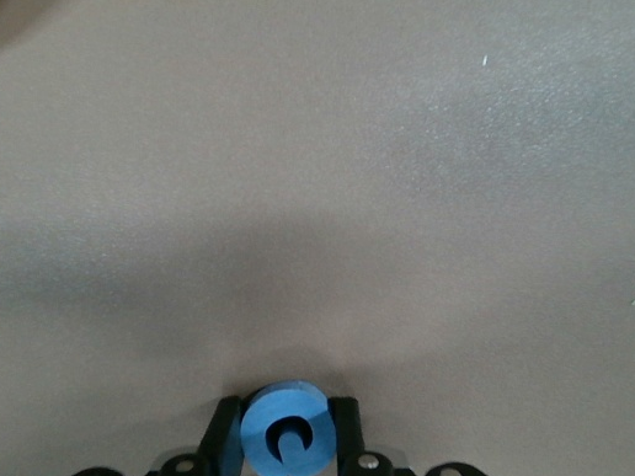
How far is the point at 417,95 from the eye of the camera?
146 mm

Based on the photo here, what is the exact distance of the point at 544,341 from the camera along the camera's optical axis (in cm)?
15.1

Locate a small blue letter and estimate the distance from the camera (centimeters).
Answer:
[283, 432], 14.6 centimeters

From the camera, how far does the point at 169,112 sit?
0.148 meters

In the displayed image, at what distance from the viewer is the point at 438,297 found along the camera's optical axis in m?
0.150

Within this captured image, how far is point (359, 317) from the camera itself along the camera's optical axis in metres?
0.152

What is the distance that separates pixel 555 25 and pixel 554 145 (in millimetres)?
36

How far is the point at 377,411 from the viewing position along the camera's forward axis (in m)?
0.154

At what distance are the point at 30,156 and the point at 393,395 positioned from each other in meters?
0.138

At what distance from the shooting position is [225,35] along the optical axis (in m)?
0.146

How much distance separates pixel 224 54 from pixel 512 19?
87 mm

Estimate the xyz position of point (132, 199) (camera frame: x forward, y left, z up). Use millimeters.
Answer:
(150, 58, 12)

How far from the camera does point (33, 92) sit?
14.8cm

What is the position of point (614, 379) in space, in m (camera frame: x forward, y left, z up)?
(0.151, -0.096, -0.046)

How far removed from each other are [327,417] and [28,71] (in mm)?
141

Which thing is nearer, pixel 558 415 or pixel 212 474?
pixel 212 474

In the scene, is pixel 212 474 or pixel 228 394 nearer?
pixel 212 474
